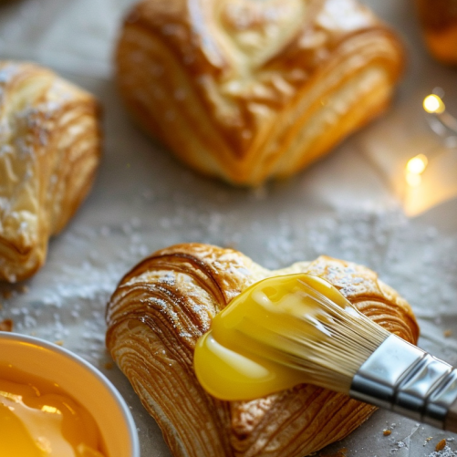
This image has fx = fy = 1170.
Q1. distance the yellow brush bristle at pixel 303,328 and the sugar-dusted pastry at pixel 178,394
Report lengths in centimetres. Roughly is fine.
A1. Around 4 cm, point to point.

Q2. Give the depth of the spot at pixel 152,9 relative to the camera. Report lengths in centimetres. Roughly is fine.
A2. I'd estimate 43 cm.

Q3. Taking depth into account, what's the distance between the spot at pixel 43,206 and the spot at pixel 368,289? Report lengths in centimetres. Roughly is fine.
A3. Just about 11 cm.

